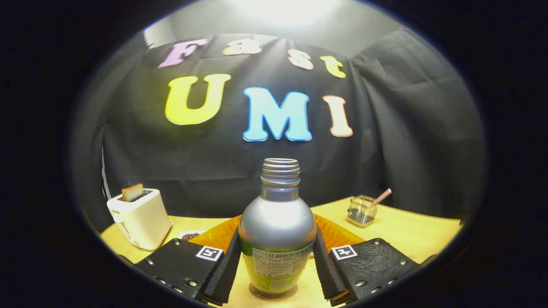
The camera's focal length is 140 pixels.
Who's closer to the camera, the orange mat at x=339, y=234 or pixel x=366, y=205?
It's the orange mat at x=339, y=234.
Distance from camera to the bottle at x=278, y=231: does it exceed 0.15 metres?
no
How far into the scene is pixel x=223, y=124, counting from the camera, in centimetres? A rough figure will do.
Somewhere near 58 centimetres.
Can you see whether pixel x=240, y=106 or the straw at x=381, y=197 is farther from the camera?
That would be pixel x=240, y=106.
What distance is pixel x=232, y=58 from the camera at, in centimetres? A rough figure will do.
I'd estimate 61 centimetres.
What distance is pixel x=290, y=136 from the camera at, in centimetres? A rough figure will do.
About 67 centimetres from the camera.
